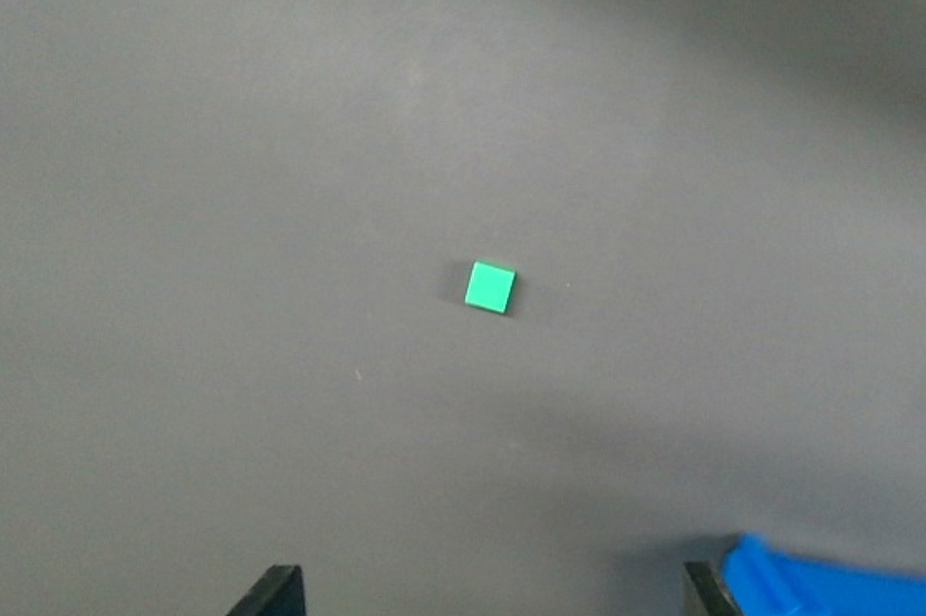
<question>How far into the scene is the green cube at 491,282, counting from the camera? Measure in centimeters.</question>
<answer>57.4 centimeters.</answer>
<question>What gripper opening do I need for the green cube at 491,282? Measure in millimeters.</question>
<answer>37 millimeters.</answer>
